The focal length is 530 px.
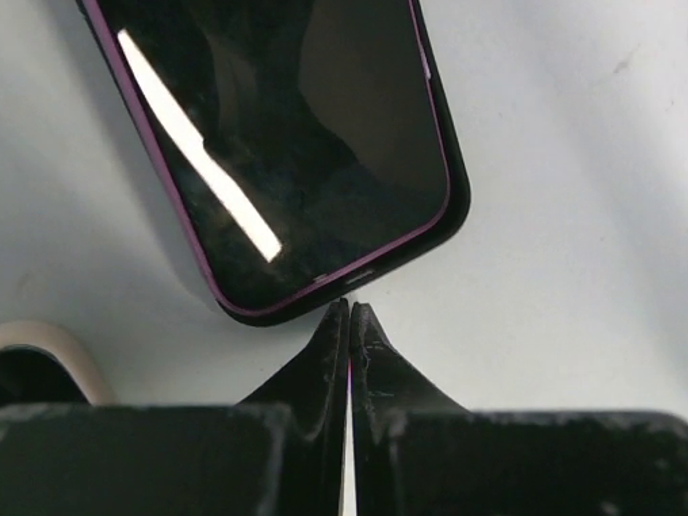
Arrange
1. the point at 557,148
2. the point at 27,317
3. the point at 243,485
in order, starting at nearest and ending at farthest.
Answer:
the point at 243,485
the point at 27,317
the point at 557,148

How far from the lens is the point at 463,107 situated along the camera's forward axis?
6.18 inches

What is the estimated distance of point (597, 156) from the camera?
7.14 inches

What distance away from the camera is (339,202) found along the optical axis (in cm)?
13.6

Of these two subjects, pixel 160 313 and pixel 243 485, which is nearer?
pixel 243 485

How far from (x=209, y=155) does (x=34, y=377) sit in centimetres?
6.2

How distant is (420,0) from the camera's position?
145mm

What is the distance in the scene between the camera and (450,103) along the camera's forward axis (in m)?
0.15

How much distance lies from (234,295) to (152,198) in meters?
0.03

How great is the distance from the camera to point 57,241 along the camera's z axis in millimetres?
123

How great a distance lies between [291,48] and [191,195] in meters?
0.04

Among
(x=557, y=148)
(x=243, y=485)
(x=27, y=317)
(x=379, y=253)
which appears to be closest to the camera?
(x=243, y=485)

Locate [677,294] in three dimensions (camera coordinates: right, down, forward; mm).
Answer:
(137, 15, 212)

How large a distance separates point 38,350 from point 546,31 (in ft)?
0.54

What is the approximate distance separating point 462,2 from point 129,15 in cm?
9.2

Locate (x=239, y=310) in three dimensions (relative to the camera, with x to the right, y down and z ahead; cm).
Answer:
(-2.6, 1.3, 13.4)

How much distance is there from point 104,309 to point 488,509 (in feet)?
0.39

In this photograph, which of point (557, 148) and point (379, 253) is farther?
point (557, 148)

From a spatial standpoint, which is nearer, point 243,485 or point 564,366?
point 243,485

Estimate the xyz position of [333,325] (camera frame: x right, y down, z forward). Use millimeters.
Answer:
(-2, 15, 122)

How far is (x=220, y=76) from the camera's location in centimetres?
12.0

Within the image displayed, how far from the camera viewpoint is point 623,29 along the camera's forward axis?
17.5 cm

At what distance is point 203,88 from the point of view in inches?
4.70
